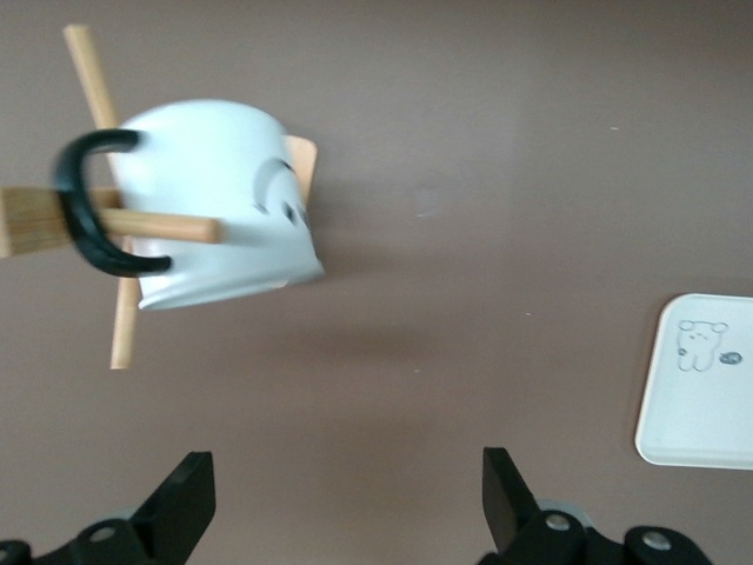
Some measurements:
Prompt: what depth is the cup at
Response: Approximately 0.205 meters.

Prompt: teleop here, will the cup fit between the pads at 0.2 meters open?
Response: Yes.

